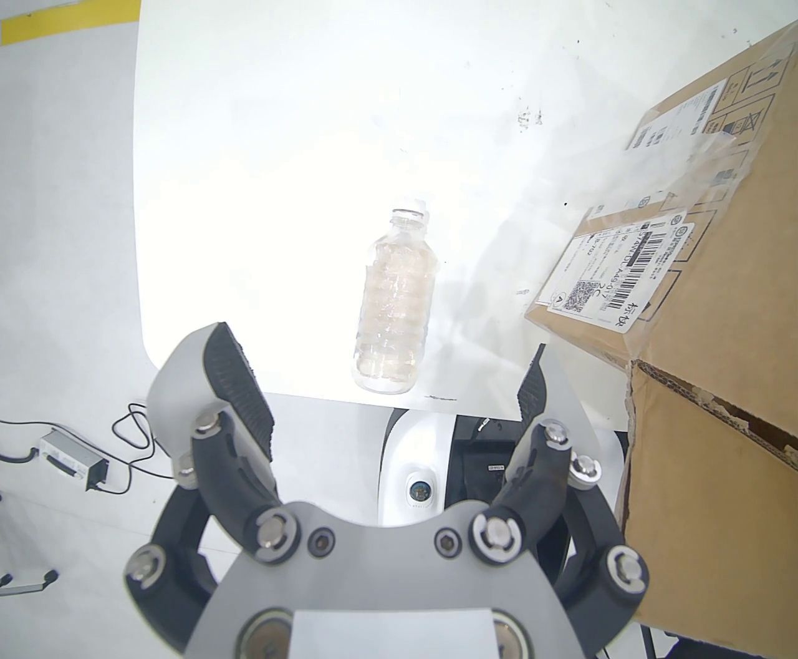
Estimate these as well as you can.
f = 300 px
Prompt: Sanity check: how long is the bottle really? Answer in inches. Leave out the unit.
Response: 7.9

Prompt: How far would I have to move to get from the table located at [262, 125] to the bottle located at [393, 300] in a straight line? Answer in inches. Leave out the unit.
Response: 8.8

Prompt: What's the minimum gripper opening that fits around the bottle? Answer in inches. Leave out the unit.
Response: 2.6

